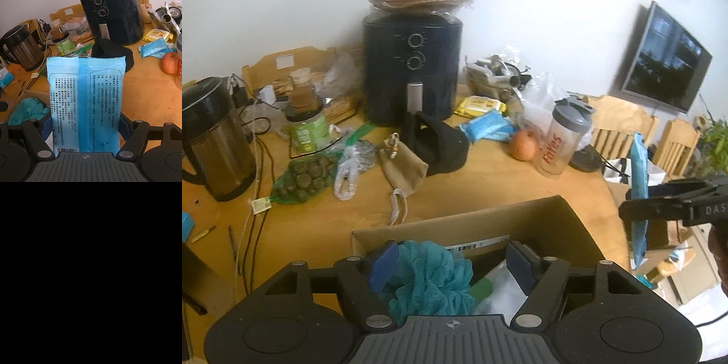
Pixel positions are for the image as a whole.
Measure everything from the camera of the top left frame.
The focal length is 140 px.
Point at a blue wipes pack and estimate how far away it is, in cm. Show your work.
Location: (86, 97)
Edge pixels: (50, 106), (121, 106)
Apparent span = 121 − 50 = 71 px
Actual span ≈ 6.4 cm
Depth = focal length × actual span ÷ apparent span = 140 × 6.4 ÷ 71 = 12.6 cm
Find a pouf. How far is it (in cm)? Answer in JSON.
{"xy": [28, 110], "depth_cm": 28.8}
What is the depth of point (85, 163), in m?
0.056
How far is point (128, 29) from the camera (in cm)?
53.7
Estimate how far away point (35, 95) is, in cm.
34.8
